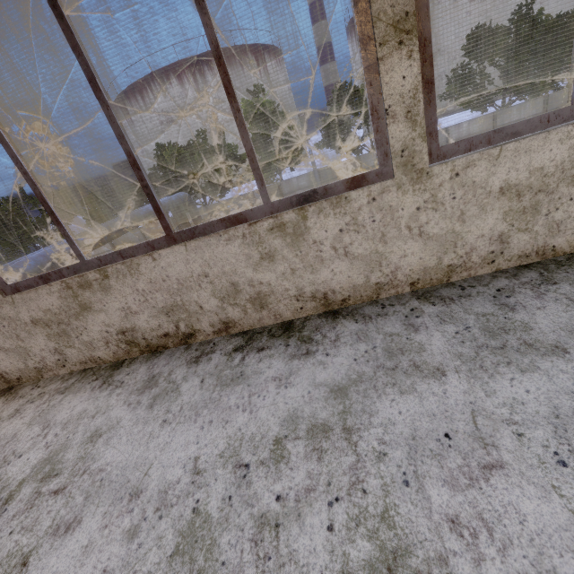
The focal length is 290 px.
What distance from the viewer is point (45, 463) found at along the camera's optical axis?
5.48 ft

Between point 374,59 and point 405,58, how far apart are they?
156mm

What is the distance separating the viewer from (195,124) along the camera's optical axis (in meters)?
74.3

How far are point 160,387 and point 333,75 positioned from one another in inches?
3212

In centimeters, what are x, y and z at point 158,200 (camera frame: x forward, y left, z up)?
(189, 85, 57)

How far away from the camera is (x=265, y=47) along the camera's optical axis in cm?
7725

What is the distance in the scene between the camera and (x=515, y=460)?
99 cm

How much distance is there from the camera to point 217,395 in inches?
68.2

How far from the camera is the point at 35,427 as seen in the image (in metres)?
2.01

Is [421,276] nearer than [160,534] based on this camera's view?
No

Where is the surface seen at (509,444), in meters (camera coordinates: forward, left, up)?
(1.04, -0.81, -0.57)

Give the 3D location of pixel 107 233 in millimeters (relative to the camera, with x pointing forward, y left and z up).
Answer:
(9578, 6001, 1781)

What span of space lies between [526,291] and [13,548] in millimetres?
2886

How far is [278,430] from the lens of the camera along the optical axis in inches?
54.6

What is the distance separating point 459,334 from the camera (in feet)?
5.15

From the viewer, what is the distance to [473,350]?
4.75ft

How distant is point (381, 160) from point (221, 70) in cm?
102

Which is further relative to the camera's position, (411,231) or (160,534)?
(411,231)

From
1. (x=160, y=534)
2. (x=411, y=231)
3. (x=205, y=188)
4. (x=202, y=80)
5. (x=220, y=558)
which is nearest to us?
(x=220, y=558)

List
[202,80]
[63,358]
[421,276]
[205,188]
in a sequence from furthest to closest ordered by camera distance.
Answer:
1. [202,80]
2. [205,188]
3. [63,358]
4. [421,276]

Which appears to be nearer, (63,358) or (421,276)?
(421,276)

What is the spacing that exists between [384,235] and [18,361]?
325 cm

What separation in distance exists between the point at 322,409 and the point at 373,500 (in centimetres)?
45
